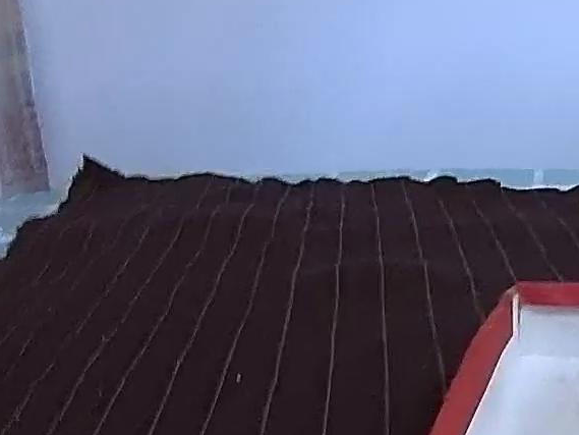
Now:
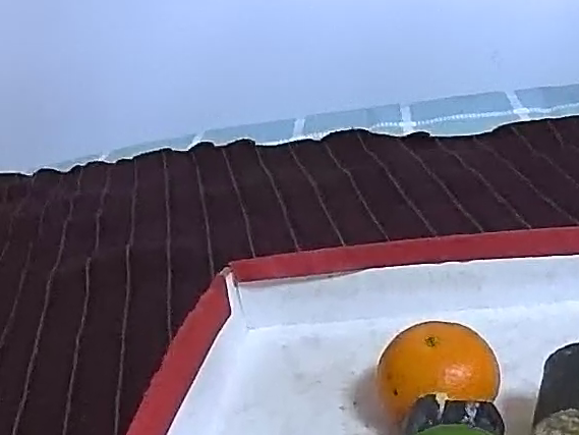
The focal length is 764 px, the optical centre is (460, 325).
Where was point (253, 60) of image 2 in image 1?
[475, 112]
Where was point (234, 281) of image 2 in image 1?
[520, 303]
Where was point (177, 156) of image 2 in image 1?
[417, 185]
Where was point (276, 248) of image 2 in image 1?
[537, 284]
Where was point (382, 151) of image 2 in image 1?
out of view
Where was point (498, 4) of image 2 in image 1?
out of view
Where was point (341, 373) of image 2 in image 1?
out of view
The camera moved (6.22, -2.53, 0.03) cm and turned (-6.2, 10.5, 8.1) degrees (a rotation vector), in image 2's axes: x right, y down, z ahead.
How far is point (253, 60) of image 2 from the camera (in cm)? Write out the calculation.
In image 1: (475, 112)
Lens distortion: too large to triangulate
Depth ≈ 85.0 cm
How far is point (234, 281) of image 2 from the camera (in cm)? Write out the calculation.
In image 1: (520, 303)
Lens distortion: too large to triangulate
Depth ≈ 32.1 cm
